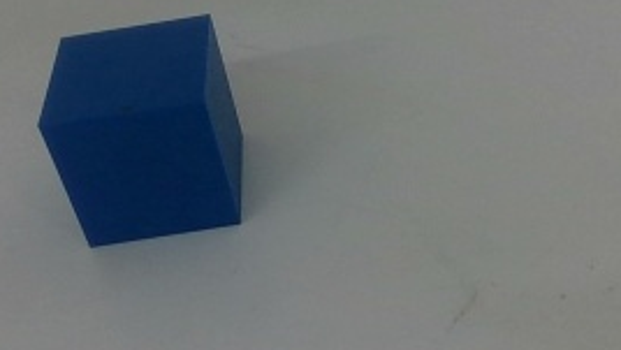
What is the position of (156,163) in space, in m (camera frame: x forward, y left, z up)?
(0.324, 0.048, 0.004)

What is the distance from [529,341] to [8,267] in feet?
0.56

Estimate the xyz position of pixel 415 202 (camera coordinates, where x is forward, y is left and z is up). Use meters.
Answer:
(0.339, -0.034, -0.009)

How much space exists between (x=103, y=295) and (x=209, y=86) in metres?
0.07

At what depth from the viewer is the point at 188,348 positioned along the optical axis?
30.4 cm

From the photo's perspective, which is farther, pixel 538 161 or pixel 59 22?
pixel 59 22

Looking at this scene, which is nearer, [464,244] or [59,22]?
[464,244]

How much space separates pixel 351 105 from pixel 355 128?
0.01 m

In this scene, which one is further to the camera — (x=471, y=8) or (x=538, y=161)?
(x=471, y=8)

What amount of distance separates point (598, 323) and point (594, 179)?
2.44 inches

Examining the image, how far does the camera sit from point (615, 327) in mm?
284

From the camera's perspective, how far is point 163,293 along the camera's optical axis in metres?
0.32

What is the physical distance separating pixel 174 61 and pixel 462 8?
0.15m

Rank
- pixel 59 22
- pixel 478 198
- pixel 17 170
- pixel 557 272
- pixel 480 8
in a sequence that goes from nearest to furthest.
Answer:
pixel 557 272 < pixel 478 198 < pixel 17 170 < pixel 480 8 < pixel 59 22

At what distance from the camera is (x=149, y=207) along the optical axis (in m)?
0.34

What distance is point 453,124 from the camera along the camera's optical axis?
36.8cm

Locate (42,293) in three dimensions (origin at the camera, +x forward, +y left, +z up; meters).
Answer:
(0.332, 0.085, -0.038)

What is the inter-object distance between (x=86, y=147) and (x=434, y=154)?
117 mm

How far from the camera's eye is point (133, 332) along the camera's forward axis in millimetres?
313

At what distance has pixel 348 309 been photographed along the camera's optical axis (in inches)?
12.03

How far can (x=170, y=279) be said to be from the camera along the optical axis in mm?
328

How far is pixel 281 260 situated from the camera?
0.33 meters

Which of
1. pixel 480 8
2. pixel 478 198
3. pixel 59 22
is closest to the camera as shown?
pixel 478 198
